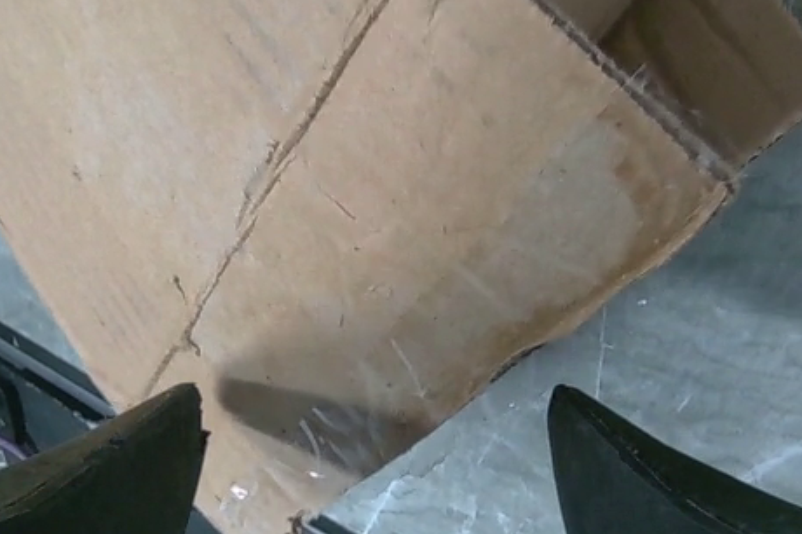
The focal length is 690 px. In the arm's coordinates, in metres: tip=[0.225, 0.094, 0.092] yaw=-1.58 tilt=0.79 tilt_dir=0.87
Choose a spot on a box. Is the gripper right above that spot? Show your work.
Box: at (309, 159)
Where the gripper would land: (374, 402)
Gap right in the picture ≈ 0.006 m (measured parallel to the ground, though from here the point appears left of the landing spot)
Gap up in the picture ≈ 0.056 m
Picture right, in the arm's axes = (cos(yaw), sin(yaw)) = (cos(-1.58), sin(-1.58)) = (-0.009, -1.000)
Picture up, in the arm's axes = (-sin(yaw), cos(yaw)) = (1.000, -0.009)
Move = gap right * picture right + gap up * picture up = 0.006 * (-0.009, -1.000) + 0.056 * (1.000, -0.009) = (0.056, -0.007) m
Goal = tip + move = (0.225, 0.094) + (0.056, -0.007) = (0.281, 0.087) m
Length of the move = sqrt(0.056^2 + (-0.007)^2) = 0.056 m
Lined up (within 0.02 m)? 0.056 >= 0.02, so no
